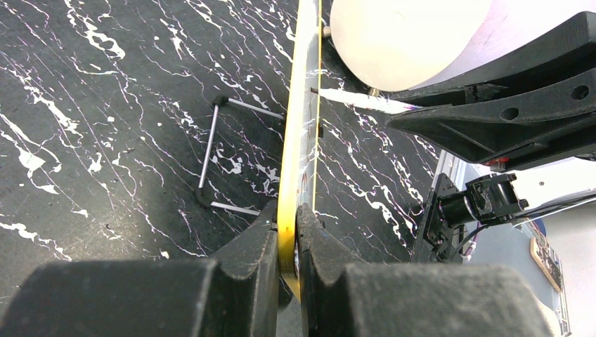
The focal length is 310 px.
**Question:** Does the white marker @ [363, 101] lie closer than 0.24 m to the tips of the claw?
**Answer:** Yes

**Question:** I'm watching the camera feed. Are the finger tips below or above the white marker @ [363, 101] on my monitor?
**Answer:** In the frame, the finger tips are below the white marker @ [363, 101].

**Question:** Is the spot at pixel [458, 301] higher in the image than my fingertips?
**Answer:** No.

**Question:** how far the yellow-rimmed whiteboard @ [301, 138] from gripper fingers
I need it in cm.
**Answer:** 4 cm in a straight line.

